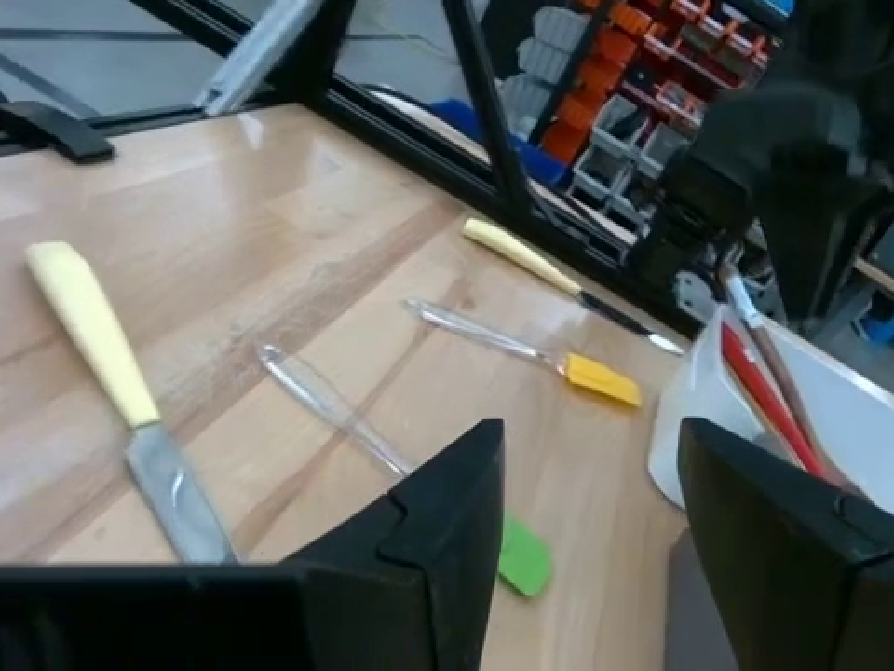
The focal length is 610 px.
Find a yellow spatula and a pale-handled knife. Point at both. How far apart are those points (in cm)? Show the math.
Yellow spatula: pixel (580, 369), depth: about 41.3 cm
Pale-handled knife: pixel (64, 273), depth: about 25.8 cm
Offset across the image: about 24.0 cm
Depth offset = 41.3 - 25.8 = 15.5 cm
Distance = sqrt(offset across the image^2 + depth offset^2) = sqrt(24.0^2 + 15.5^2) = 28.6 cm
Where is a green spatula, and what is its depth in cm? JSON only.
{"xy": [526, 567], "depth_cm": 26.8}
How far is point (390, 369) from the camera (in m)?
0.329
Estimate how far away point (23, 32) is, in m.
1.970
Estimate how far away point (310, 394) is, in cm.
28.9
